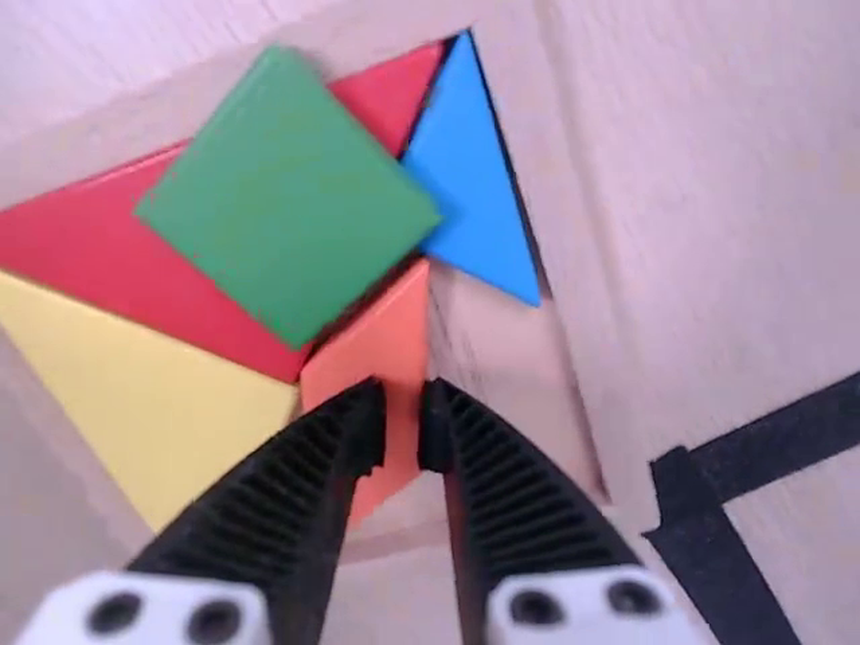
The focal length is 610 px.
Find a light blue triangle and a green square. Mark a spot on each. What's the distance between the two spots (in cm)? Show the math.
Light blue triangle: pixel (470, 202), depth ≈ 10.8 cm
Green square: pixel (285, 214), depth ≈ 10.5 cm
Difference in the image plane ≈ 3.2 cm
Depth difference = 10.8 - 10.5 = 0.3 cm
Total distance = √(difference in the image plane² + depth difference²) = √(3.2² + 0.3²) = 3.2 cm
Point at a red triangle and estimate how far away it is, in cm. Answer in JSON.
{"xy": [109, 262], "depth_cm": 11.6}
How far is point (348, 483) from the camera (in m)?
0.11
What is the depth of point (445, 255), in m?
0.11
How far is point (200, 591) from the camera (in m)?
0.07
